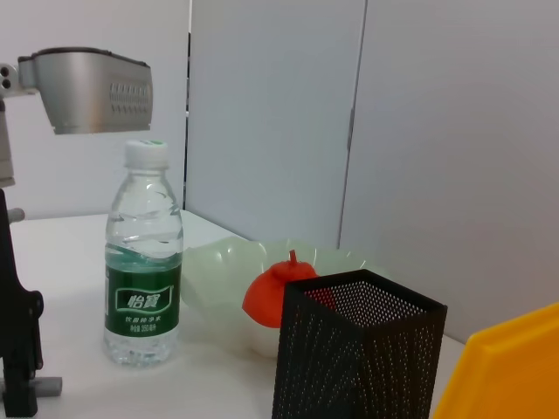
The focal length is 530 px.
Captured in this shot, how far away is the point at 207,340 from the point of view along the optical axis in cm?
48.2

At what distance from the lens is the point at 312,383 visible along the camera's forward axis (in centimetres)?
31.3

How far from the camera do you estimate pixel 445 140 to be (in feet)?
1.694

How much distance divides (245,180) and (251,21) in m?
0.226

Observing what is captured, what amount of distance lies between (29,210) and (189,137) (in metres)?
0.279

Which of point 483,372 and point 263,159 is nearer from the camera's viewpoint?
point 483,372

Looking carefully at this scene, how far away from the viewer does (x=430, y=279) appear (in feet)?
1.791

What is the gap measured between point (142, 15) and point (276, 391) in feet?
2.233

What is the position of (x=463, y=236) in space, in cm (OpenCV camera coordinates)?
(17.1, 2.5, 51.1)

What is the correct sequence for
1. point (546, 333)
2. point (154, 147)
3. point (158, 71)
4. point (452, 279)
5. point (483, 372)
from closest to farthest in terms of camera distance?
point (483, 372) < point (546, 333) < point (154, 147) < point (452, 279) < point (158, 71)

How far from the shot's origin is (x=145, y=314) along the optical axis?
0.412 metres

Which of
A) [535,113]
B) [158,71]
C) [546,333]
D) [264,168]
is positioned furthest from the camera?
[158,71]

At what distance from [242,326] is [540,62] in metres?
0.327

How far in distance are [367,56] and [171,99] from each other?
16.43 inches

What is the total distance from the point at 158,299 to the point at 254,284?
0.317ft

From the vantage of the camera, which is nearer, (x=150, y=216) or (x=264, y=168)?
(x=150, y=216)

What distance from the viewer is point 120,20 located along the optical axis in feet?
2.672

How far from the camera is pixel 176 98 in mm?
898

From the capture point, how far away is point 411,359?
306 mm

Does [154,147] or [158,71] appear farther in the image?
[158,71]

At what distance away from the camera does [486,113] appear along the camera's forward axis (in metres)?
0.481

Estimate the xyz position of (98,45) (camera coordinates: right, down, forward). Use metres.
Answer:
(-0.282, -0.249, 0.806)

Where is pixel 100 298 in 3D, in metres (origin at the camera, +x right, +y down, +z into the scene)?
(-0.192, 0.091, 0.550)
